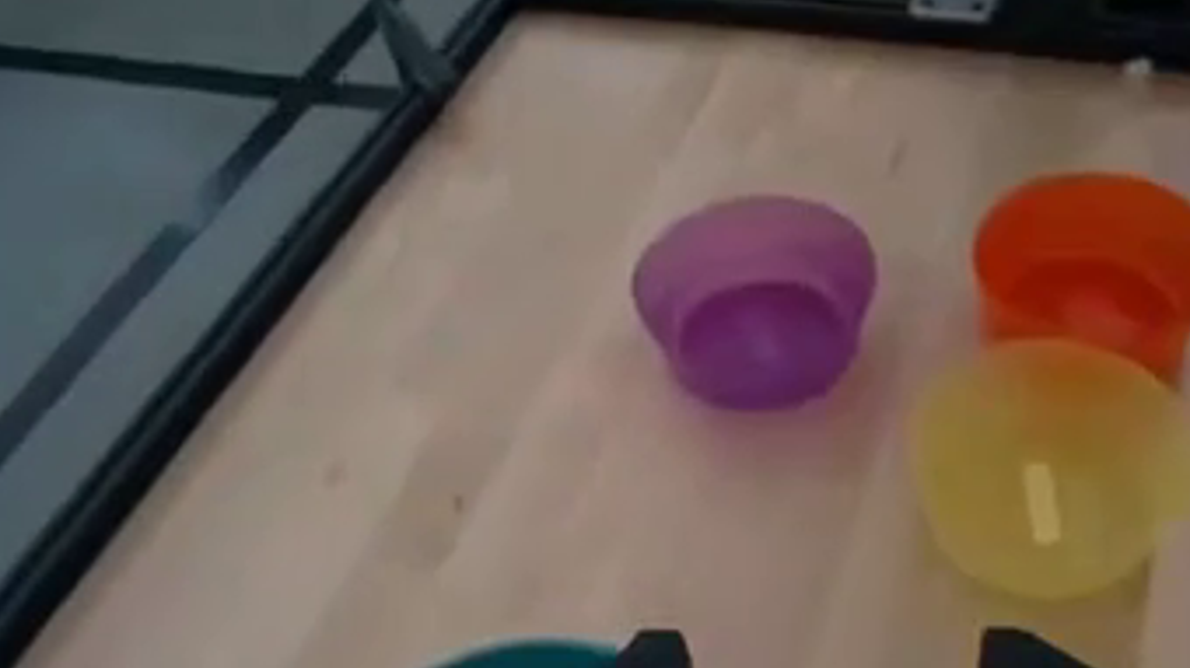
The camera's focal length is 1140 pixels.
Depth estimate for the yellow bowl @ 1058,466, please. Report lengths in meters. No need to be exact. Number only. 0.51
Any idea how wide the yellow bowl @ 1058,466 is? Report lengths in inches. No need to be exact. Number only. 5
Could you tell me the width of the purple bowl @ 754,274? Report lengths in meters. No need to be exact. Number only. 0.11
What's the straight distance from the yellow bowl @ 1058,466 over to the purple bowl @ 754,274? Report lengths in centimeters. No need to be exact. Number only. 18
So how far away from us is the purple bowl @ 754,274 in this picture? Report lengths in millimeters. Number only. 580
